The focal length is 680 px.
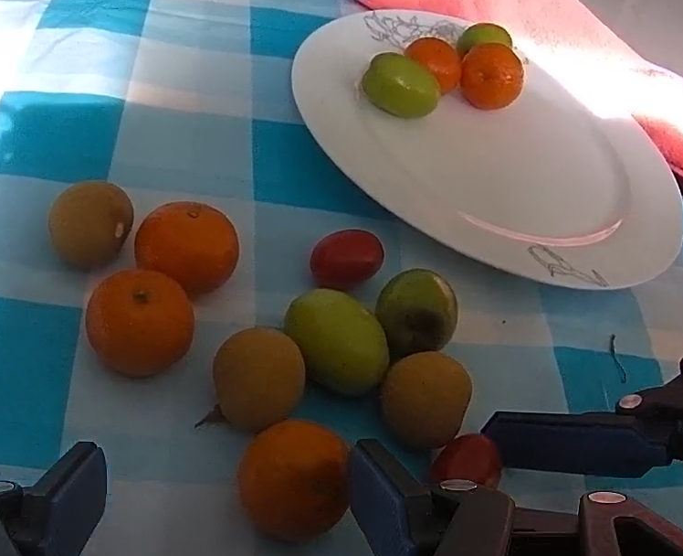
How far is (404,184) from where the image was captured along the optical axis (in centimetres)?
27.5

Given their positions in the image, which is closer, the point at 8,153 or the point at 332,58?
the point at 8,153

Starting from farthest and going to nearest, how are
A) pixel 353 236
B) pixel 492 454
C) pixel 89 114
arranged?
pixel 89 114, pixel 353 236, pixel 492 454

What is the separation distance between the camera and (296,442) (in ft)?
0.56

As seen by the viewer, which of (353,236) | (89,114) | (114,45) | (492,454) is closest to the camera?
(492,454)

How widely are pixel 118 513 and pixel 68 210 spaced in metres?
0.10

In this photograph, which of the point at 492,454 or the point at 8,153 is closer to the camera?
the point at 492,454

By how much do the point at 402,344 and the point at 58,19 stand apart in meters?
0.25

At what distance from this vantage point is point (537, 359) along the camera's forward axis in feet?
0.80

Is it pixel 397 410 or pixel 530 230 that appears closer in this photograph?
pixel 397 410

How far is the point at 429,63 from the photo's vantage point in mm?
318

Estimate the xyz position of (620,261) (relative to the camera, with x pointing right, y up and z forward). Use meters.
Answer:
(0.120, 0.007, 0.276)

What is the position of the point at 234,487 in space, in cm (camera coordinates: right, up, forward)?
(-2.9, -6.0, 18.6)

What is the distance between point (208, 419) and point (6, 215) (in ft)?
0.35

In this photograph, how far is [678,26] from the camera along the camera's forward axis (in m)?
1.61

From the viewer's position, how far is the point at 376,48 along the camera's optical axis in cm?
34.2

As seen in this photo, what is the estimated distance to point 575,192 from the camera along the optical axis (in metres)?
0.31

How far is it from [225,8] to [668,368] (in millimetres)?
293

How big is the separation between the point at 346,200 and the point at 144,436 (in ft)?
0.42

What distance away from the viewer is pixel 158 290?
0.627 feet

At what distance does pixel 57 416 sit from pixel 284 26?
0.855 feet

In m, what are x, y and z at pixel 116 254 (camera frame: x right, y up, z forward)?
(-0.074, 0.008, 0.216)

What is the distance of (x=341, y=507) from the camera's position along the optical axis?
0.558ft
